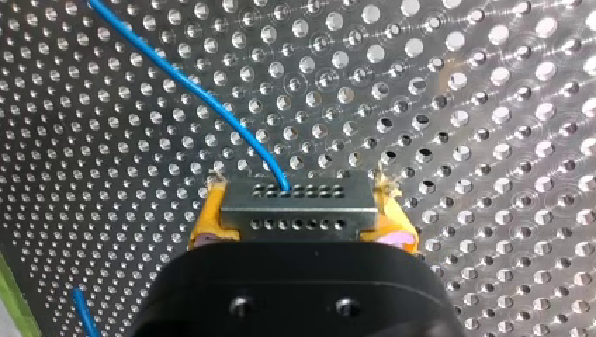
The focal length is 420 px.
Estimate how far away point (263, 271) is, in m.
0.081
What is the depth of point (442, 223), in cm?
25.5
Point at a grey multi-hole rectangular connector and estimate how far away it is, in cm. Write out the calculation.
Location: (325, 209)
Edge pixels: (221, 215), (374, 204)
Span in pixels = √((374 − 221)² + (215 − 204)²) = 153 px
Physical span ≈ 4.3 cm
Distance from the camera = focal length × physical span / span in pixels = 420 × 4.3 / 153 = 11.8 cm
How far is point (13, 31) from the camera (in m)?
0.312
